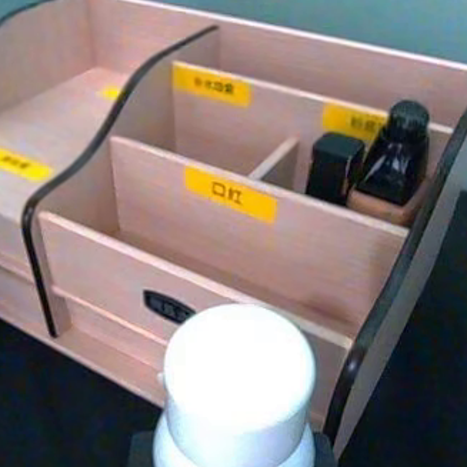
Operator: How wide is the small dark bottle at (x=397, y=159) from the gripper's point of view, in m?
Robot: The physical width of the small dark bottle at (x=397, y=159) comes out to 0.024 m.
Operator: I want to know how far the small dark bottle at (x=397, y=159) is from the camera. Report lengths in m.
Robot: Looking through the camera, the small dark bottle at (x=397, y=159) is about 0.239 m away.
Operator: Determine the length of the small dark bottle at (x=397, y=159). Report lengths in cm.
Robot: The longest measurement of the small dark bottle at (x=397, y=159) is around 4.1 cm.
